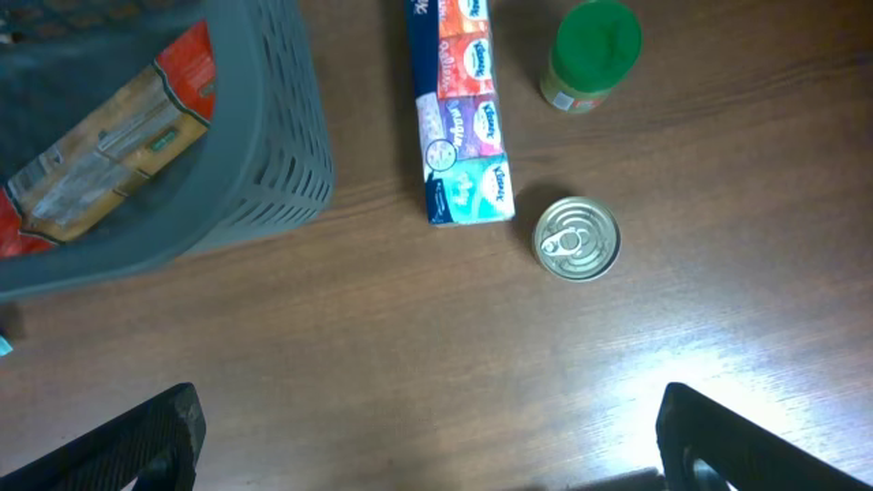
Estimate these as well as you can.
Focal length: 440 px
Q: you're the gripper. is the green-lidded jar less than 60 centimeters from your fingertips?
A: yes
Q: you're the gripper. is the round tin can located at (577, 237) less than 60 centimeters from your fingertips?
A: yes
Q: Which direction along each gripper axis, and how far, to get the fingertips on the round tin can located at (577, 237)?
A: right: 12.7 centimeters, down: 8.8 centimeters, forward: 29.1 centimeters
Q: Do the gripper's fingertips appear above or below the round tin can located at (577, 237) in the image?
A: below
